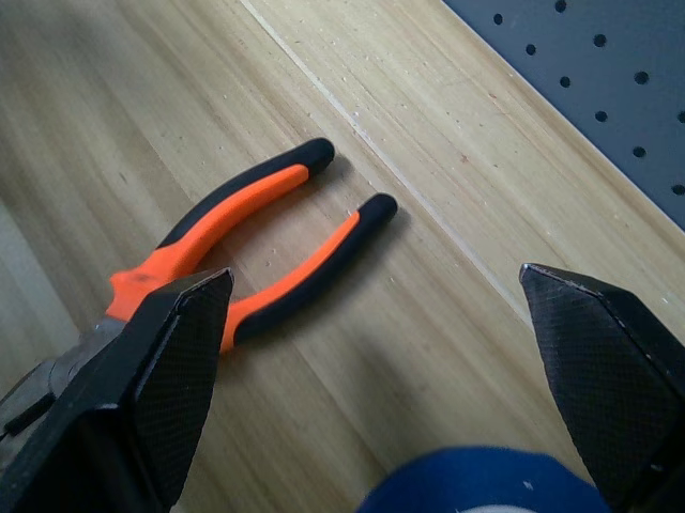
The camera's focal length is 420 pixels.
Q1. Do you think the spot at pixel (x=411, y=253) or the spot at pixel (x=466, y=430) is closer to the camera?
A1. The spot at pixel (x=466, y=430), by the look of it.

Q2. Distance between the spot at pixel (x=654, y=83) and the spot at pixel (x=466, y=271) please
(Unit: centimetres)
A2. 11.7 cm or so.

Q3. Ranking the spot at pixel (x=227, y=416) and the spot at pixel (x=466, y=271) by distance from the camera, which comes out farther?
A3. I think the spot at pixel (x=466, y=271).

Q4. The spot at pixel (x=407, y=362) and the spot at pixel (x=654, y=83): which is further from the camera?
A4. I'd go with the spot at pixel (x=654, y=83).

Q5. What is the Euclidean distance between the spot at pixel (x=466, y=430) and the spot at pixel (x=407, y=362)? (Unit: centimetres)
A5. Just about 3.1 cm.

